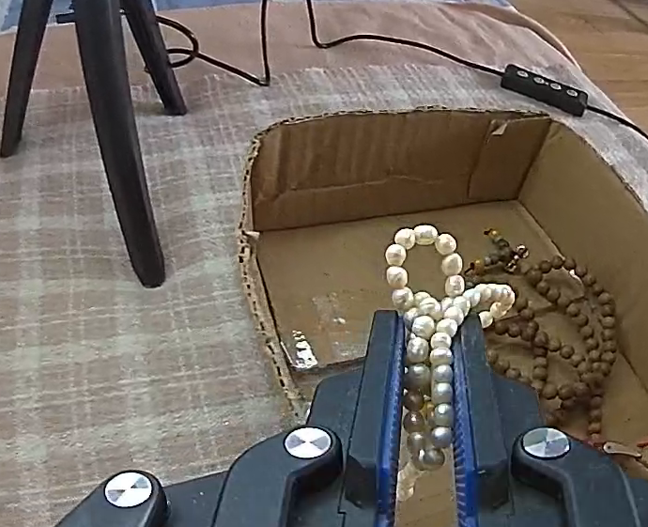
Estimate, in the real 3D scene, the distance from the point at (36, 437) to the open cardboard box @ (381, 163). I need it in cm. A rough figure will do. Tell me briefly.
Just about 20 centimeters.
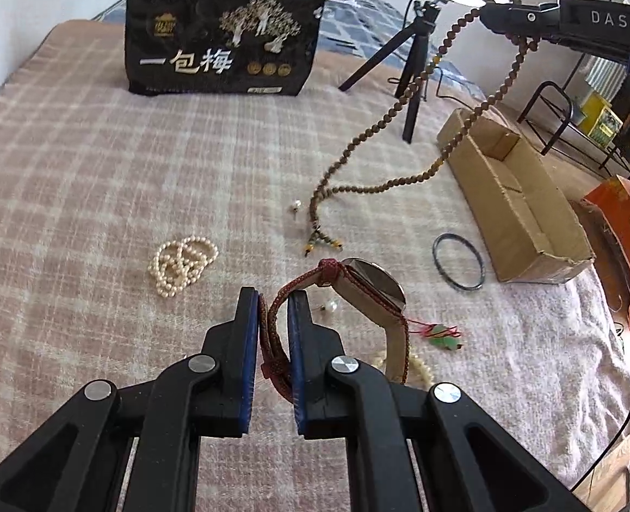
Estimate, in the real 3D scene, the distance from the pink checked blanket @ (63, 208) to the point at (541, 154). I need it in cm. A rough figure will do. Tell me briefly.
Just about 213 centimeters.
